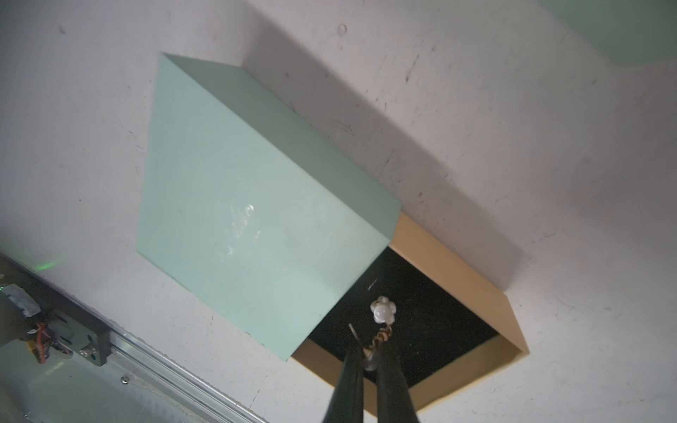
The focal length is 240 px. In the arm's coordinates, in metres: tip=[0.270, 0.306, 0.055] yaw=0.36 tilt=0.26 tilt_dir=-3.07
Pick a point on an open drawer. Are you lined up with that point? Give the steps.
Open drawer: at (461, 282)
Going straight down, the gripper lands at: (371, 300)
Gap right in the picture ≈ 0.038 m
Gap up in the picture ≈ 0.023 m
Picture right, in the arm's axes = (cos(yaw), sin(yaw)) = (cos(0.36), sin(0.36)) = (0.936, 0.352)
Picture up, in the arm's axes = (-sin(yaw), cos(yaw)) = (-0.352, 0.936)
Move = gap right * picture right + gap up * picture up = 0.038 * (0.936, 0.352) + 0.023 * (-0.352, 0.936) = (0.027, 0.035) m
New position = tip + move = (0.270, 0.306) + (0.027, 0.035) = (0.297, 0.341) m
Length of the move = sqrt(0.027^2 + 0.035^2) = 0.044 m
Lined up (within 0.02 m)? 0.044 >= 0.02, so no
